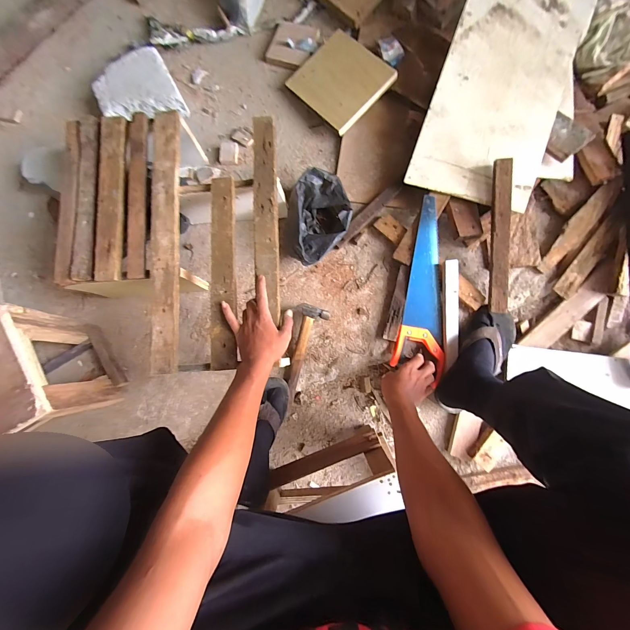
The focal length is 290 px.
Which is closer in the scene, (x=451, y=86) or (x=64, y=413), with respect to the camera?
(x=64, y=413)

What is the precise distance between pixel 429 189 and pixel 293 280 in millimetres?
386

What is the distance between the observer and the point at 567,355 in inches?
26.07

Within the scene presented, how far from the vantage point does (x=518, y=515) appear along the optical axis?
0.326 m

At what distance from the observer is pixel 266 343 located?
50.0 cm

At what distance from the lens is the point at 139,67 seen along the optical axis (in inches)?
29.61

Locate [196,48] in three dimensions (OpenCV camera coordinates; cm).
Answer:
(-33.7, -75.8, 83.4)

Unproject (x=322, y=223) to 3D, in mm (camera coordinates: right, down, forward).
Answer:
(18, -232, 745)

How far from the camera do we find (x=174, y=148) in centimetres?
60.7

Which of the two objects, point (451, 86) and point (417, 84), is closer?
point (451, 86)

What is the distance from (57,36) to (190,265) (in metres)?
0.826

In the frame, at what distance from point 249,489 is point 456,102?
3.074 ft

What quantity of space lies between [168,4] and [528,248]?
123.9 centimetres

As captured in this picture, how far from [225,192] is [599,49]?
0.925 m

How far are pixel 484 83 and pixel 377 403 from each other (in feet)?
2.532

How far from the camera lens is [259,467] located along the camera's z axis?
582mm

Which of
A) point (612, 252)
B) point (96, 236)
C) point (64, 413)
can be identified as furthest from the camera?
point (612, 252)

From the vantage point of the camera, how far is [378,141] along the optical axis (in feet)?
2.463

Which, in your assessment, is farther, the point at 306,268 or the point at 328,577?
the point at 306,268

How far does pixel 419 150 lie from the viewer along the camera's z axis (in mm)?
691

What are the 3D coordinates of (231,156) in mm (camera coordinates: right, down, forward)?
(-218, -416, 771)

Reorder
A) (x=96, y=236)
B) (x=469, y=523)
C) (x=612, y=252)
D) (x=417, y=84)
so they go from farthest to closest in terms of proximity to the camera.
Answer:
1. (x=417, y=84)
2. (x=612, y=252)
3. (x=96, y=236)
4. (x=469, y=523)

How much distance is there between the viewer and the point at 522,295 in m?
0.703
